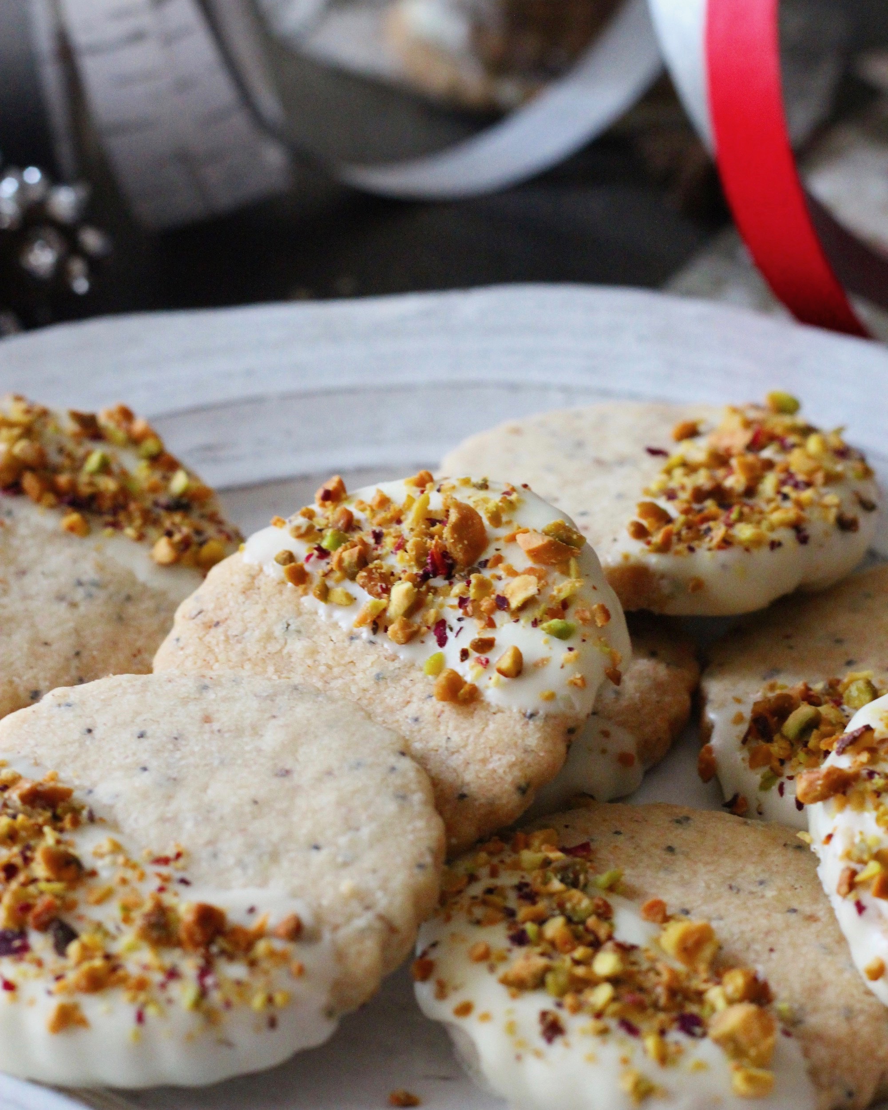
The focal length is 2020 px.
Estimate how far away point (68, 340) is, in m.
0.37
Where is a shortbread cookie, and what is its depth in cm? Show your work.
Pixel: (424, 628)
Edge pixels: (211, 572), (617, 682)
Apparent size = sqrt((617 - 211)**2 + (682 - 572)**2) = 421 px
True size ~ 5.7 cm
Depth = focal length * true size / apparent size = 2020 * 5.7 / 421 = 27.3 cm
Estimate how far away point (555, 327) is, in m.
0.38
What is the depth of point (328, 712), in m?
0.27
